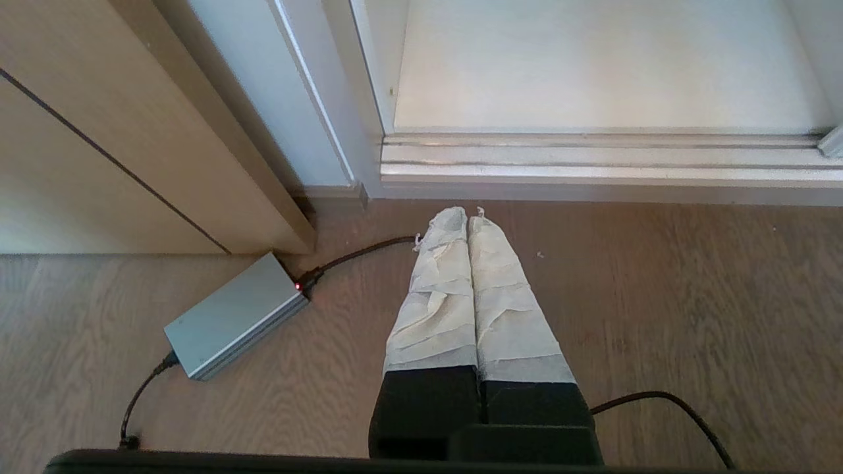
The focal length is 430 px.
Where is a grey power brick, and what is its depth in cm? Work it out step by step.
Pixel: (234, 315)
Edge pixels: (177, 359), (290, 277)
Size in pixels = √((290 − 177)² + (359 − 277)²) = 140 px
Actual size ≈ 21.3 cm
Distance = focal length × actual size ÷ size in pixels = 430 × 21.3 ÷ 140 = 65.4 cm
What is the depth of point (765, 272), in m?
0.710
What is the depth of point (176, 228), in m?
0.691
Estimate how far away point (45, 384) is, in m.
0.737
